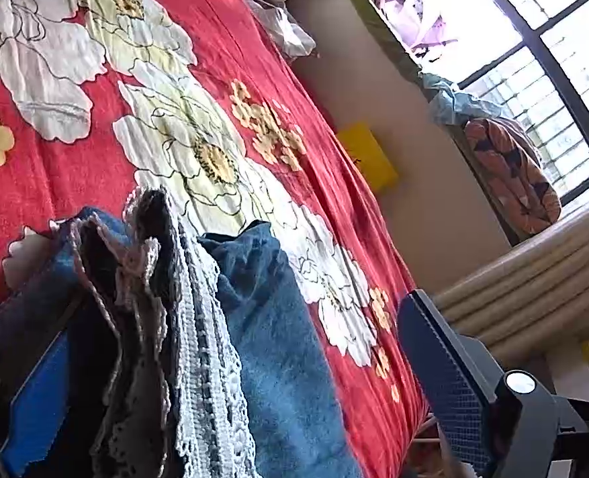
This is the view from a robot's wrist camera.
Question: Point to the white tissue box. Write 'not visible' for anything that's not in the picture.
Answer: not visible

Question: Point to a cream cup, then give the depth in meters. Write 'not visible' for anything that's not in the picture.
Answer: not visible

